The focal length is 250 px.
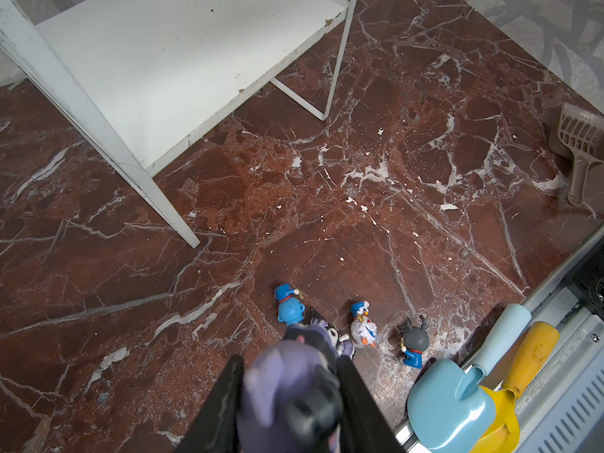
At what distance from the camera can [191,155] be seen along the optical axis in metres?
0.390

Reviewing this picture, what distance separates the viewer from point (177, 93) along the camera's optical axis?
222mm

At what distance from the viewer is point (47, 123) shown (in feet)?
1.262

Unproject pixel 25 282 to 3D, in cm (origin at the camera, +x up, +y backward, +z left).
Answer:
(-6.6, -30.5, 34.7)

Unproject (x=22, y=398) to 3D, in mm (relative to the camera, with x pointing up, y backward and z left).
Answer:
(-176, -266, 306)

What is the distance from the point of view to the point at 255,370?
77 mm

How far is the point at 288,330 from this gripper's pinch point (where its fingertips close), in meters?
0.018

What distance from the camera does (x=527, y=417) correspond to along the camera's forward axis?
1.017ft

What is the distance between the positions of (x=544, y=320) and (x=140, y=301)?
1.746 feet

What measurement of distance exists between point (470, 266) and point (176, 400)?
1.351ft

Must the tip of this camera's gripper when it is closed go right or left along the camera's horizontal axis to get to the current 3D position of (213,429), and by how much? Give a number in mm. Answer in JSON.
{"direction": "left", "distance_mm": 17}

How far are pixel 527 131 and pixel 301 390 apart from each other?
0.608m

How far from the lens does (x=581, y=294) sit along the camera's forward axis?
0.362 metres

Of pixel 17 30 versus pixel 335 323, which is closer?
pixel 17 30

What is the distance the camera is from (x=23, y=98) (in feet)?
1.297

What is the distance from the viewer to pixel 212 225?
0.355m

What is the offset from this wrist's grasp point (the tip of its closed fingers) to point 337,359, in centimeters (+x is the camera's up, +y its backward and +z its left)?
(0.6, 0.3, -1.7)

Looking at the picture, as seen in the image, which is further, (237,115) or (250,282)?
(237,115)

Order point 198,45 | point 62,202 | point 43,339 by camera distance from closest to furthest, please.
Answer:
1. point 198,45
2. point 43,339
3. point 62,202

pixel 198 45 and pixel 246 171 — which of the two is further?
pixel 246 171

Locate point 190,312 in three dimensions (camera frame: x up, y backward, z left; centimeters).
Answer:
(-10.0, -31.3, 14.1)

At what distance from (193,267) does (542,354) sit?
1.431 ft

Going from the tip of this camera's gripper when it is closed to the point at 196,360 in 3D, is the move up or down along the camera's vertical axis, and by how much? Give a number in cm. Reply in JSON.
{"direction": "down", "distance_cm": 9.8}

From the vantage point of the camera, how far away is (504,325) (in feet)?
1.069

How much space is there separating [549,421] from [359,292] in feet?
0.828

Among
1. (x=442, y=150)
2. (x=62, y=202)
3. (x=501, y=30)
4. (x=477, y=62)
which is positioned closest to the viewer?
(x=62, y=202)

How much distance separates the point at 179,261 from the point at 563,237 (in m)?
0.568
